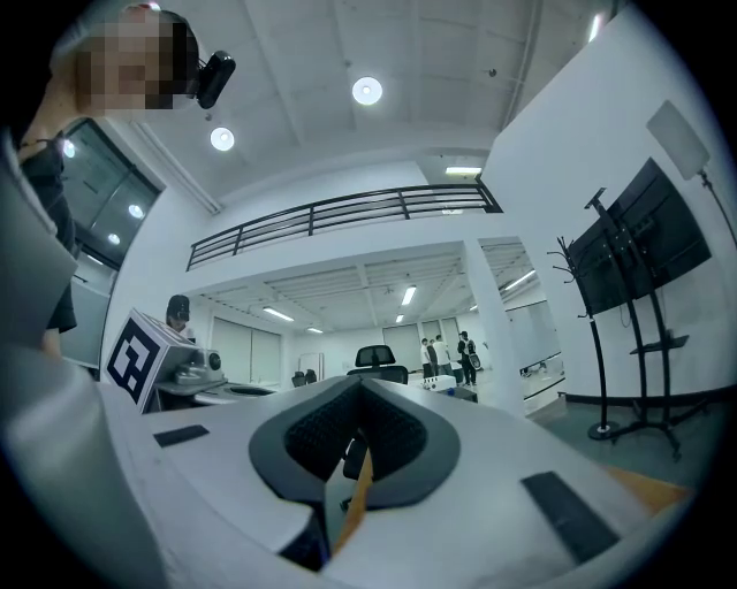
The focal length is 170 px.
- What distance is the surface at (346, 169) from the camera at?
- Approx. 315.4 cm
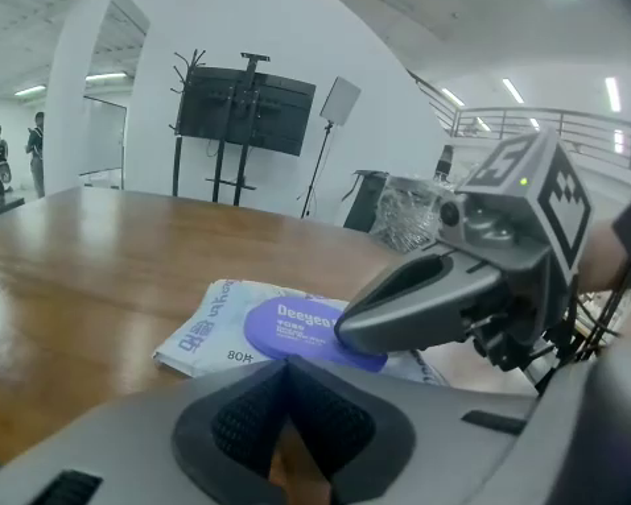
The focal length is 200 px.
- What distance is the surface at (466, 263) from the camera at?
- Approx. 11.4 cm
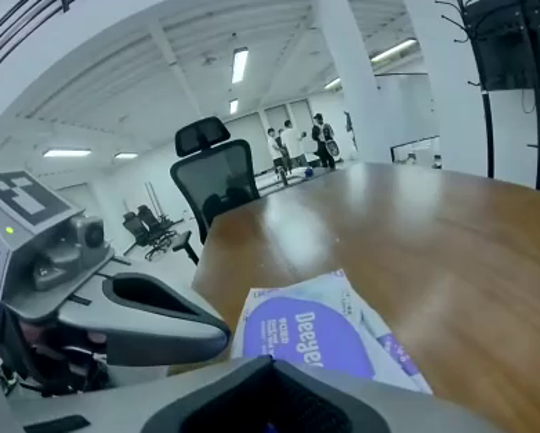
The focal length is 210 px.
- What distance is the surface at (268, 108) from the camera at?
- Approx. 503.4 cm
